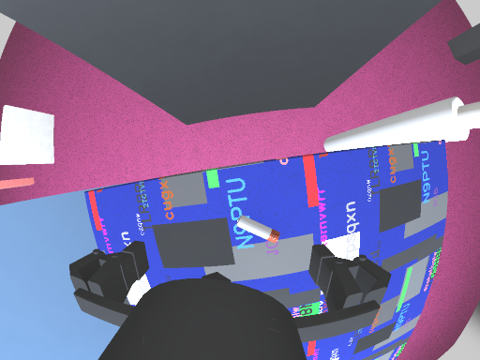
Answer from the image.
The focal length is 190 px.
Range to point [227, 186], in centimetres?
21.9 centimetres
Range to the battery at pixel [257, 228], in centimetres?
20.7 centimetres
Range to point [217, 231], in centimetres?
22.4 centimetres
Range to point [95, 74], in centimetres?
89.8 centimetres
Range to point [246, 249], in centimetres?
22.4 centimetres
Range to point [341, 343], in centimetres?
23.4 centimetres
